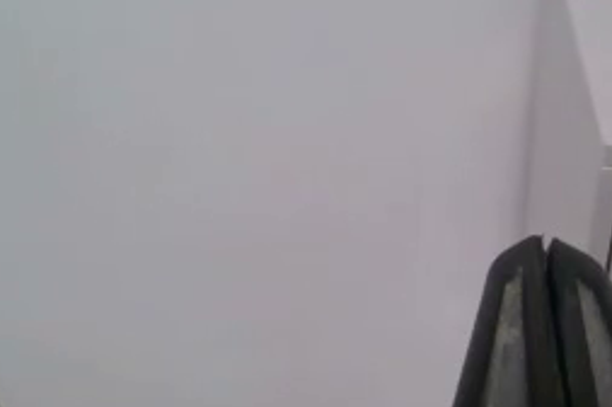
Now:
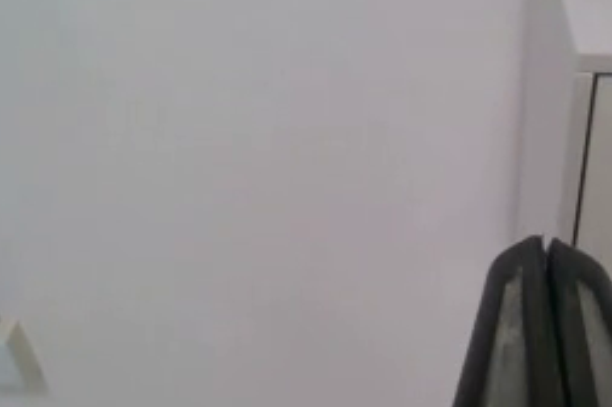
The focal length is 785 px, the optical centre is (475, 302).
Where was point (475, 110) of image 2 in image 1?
[477, 160]
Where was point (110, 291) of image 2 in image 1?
[79, 345]
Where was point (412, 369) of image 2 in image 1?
out of view
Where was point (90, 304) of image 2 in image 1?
[58, 357]
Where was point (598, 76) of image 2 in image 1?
out of view
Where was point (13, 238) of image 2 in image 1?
out of view
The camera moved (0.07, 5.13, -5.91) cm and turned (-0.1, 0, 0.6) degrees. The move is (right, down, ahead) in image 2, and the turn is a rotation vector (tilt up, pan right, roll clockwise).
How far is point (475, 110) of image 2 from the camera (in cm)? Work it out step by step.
Same point in image 1: (477, 160)
Lens distortion: small
With the camera's turn undone = (477, 160) rotated by (0.1, 0, -0.6) degrees = (476, 159)
Shift in y = 159 - 110 = 49 px
Pixels from centre = 159 - 302 = -143 px
Depth = (focal length · move down - pixels from centre · move ahead) / shift = (785 · 5.13 - (-143) · (-5.91)) / 49 = (4027.05 - 845.13) / 49 = 3181.92 / 49 = 64.9 cm
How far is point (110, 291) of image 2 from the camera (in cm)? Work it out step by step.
Same point in image 1: (79, 345)
Lens distortion: small
With the camera's turn undone = (79, 345) rotated by (0.1, 0, -0.6) degrees = (80, 348)
Shift in y = 348 - 291 = 57 px
Pixels from centre = 348 - 302 = 46 px
Depth = (focal length · move down - pixels from centre · move ahead) / shift = (785 · 5.13 - 46 · (-5.91)) / 57 = (4027.05 - (-271.86)) / 57 = 4298.91 / 57 = 75.4 cm
